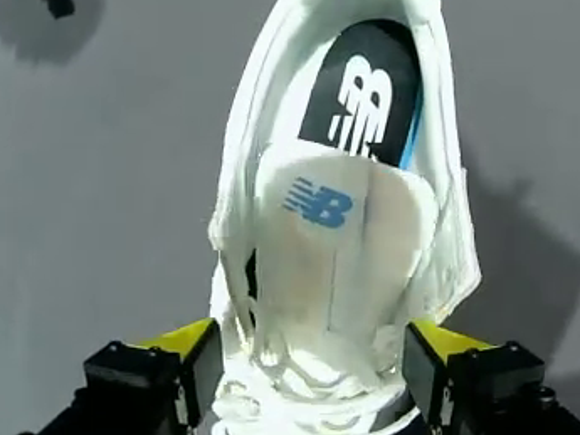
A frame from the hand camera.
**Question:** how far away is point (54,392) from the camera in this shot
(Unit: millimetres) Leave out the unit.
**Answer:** 255

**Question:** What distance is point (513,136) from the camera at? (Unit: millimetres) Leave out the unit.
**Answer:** 193

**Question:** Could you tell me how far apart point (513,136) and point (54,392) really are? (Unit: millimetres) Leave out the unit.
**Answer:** 438

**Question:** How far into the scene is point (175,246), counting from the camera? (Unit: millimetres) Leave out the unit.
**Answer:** 226

